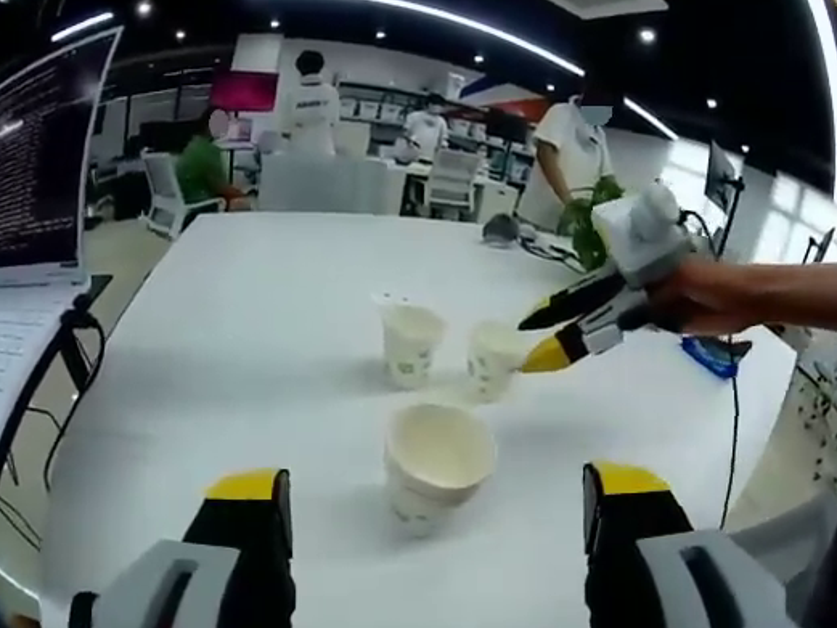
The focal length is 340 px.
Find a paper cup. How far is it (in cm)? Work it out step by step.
Location: (413, 330)
Endpoints: (413, 305), (413, 387)
Size in pixels = 387 - 305 = 82 px
True size: about 10.2 cm
Distance = focal length * true size / size in pixels = 340 * 10.2 / 82 = 42.3 cm
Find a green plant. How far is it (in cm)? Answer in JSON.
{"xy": [574, 224], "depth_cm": 84.7}
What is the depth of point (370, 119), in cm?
427.7
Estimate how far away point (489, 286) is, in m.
0.77
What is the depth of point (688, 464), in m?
0.36
